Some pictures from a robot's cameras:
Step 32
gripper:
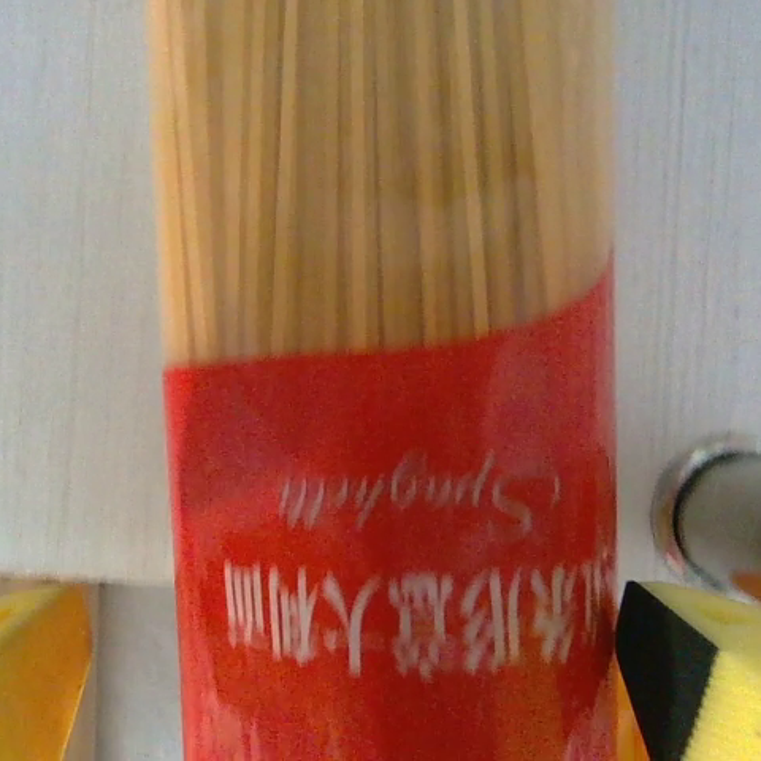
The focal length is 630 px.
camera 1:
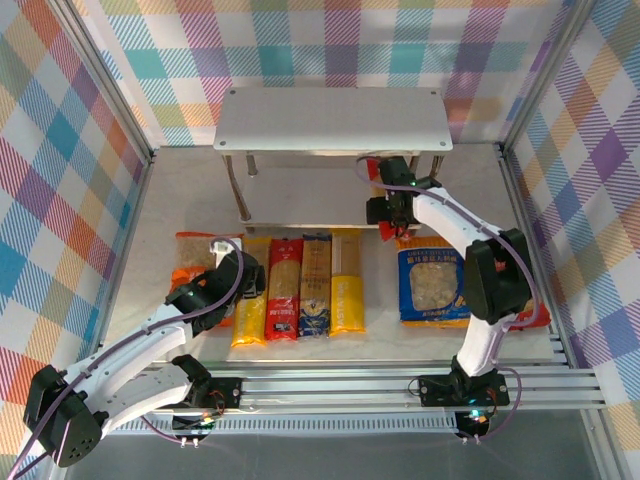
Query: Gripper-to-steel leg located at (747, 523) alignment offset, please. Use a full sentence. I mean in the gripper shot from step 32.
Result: The horizontal and vertical correction to target the steel leg located at (747, 523) is 6.5 cm right and 0.6 cm up.
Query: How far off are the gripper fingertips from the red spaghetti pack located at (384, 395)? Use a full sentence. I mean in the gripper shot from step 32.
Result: The gap from the gripper tips to the red spaghetti pack located at (384, 395) is around 3.4 cm.
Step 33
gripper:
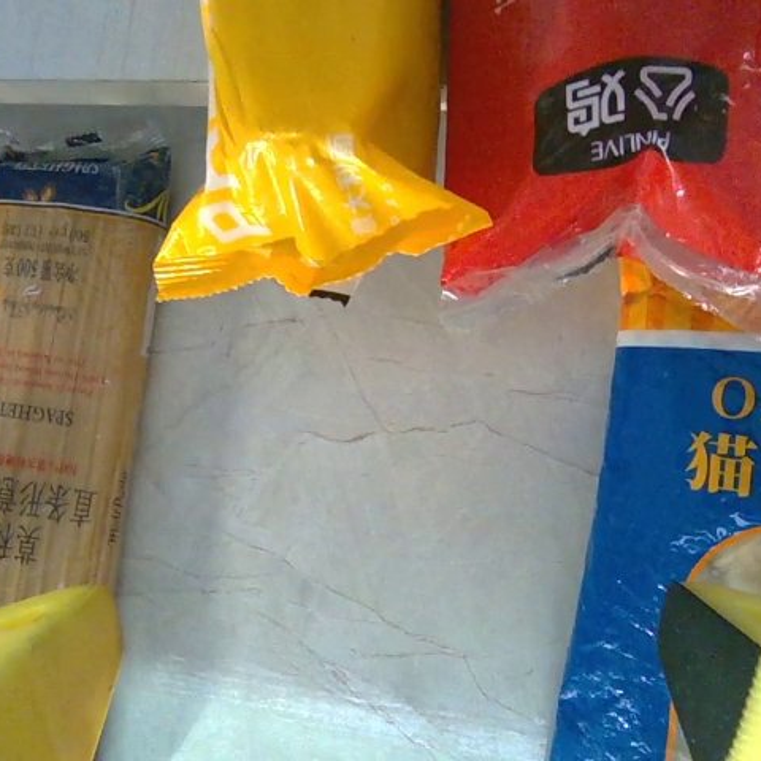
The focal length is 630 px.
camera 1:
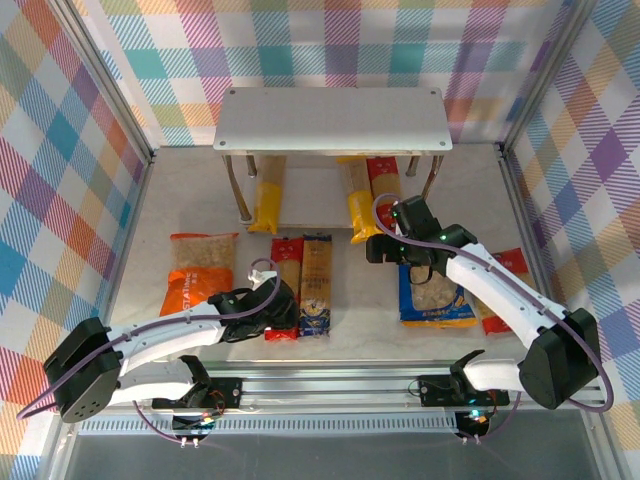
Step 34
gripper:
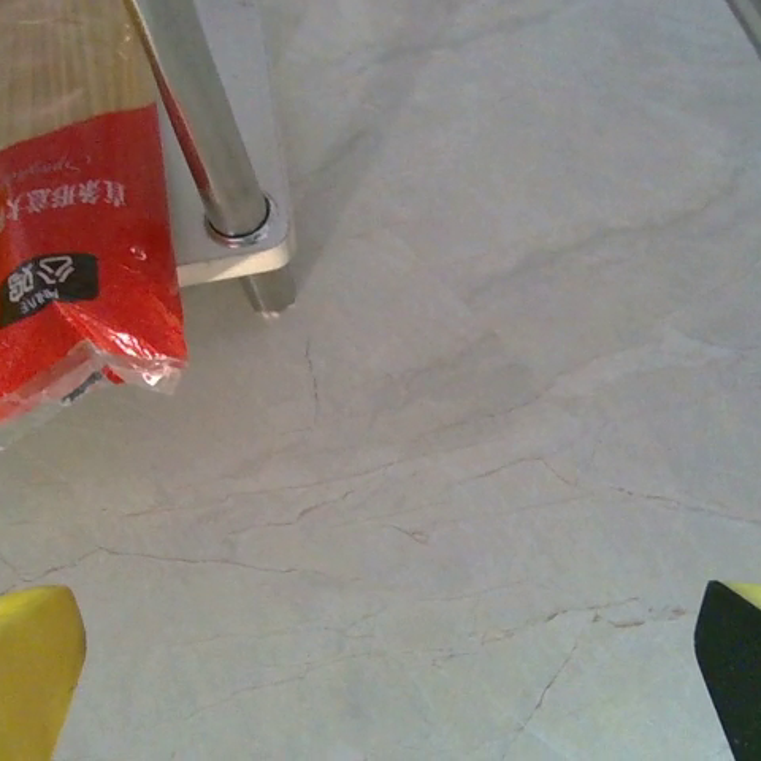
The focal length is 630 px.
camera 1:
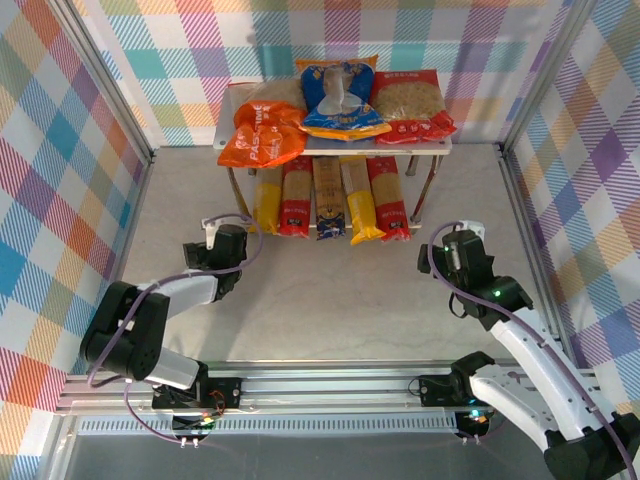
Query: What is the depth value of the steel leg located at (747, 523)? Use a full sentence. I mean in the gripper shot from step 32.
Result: The distance between the camera and the steel leg located at (747, 523) comes out to 10.3 cm.
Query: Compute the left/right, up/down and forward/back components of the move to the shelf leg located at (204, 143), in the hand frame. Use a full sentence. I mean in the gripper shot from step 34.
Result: In the end effector's own frame, reaching the shelf leg located at (204, 143) takes a move of 6.1 cm left, 5.2 cm up and 15.6 cm forward.
